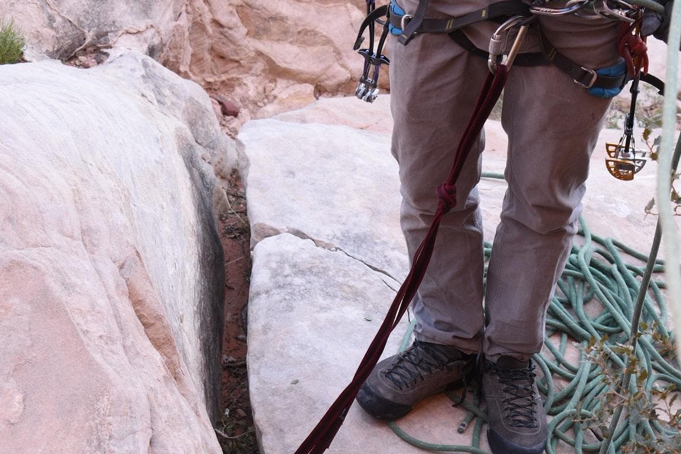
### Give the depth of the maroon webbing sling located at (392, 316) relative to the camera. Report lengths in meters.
2.27 meters from the camera.

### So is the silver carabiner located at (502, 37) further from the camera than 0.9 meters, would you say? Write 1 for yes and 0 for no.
1

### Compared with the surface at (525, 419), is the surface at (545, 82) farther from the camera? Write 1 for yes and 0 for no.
0

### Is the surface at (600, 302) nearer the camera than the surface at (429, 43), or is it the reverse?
The nearer one is the surface at (429, 43).

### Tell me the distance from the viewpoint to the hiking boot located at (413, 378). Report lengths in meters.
The camera is 2.51 meters from the hiking boot located at (413, 378).

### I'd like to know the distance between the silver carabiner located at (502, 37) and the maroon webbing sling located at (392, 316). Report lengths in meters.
Around 0.60 meters.

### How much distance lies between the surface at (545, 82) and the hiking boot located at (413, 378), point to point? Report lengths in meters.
Somewhere around 0.75 meters.

